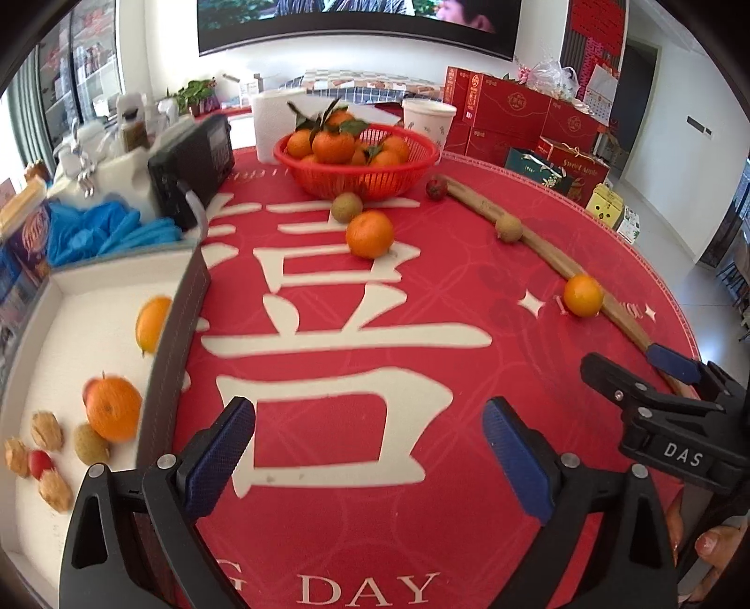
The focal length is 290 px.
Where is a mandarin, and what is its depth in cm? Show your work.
Pixel: (370, 233)
Endpoints: (347, 244), (392, 225)
Size in the image = √((392 - 347)² + (244 - 225)²) = 49 px
Physical size ≈ 3.6 cm
Depth = focal length · physical size / size in the image = 290 · 3.6 / 49 = 21.3 cm
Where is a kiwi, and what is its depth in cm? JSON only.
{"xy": [346, 207], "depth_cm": 23.0}
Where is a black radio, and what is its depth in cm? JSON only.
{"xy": [191, 171], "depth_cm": 21.4}
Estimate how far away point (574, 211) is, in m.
0.320
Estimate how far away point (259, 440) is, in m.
0.133
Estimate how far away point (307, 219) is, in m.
0.248
